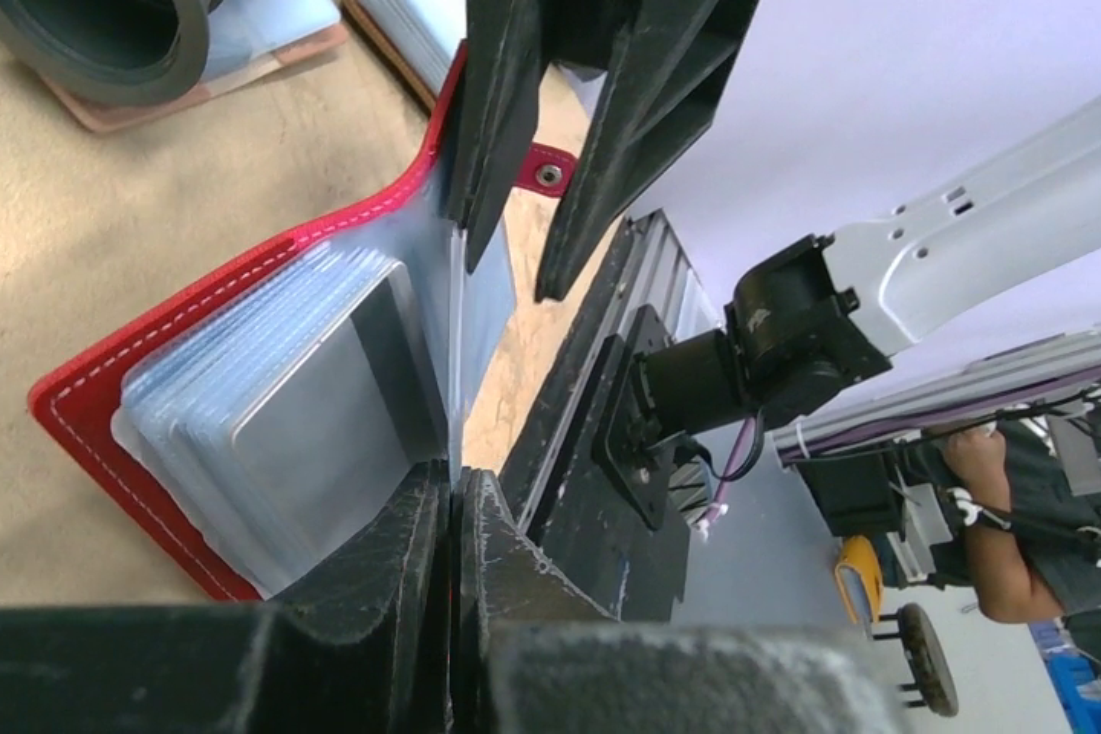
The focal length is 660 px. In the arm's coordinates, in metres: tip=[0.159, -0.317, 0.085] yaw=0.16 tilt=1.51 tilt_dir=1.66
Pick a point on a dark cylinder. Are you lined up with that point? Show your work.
Dark cylinder: pixel (106, 31)
Where the gripper would land if lowered vertically: (254, 559)
Error right in the picture ≈ -0.098 m
Error up in the picture ≈ 0.104 m
Picture right, in the arm's axes = (cos(yaw), sin(yaw)) = (cos(0.16), sin(0.16)) = (0.987, 0.159)
Picture up, in the arm's axes = (-sin(yaw), cos(yaw)) = (-0.159, 0.987)
Move = error right · picture right + error up · picture up = -0.098 · (0.987, 0.159) + 0.104 · (-0.159, 0.987) = (-0.113, 0.087) m
New position = tip + move = (0.159, -0.317) + (-0.113, 0.087) = (0.046, -0.230) m
Distance to move = √((-0.113)² + 0.087²) = 0.143 m
Lined up (within 0.02 m)? 0.143 ≥ 0.02, so no
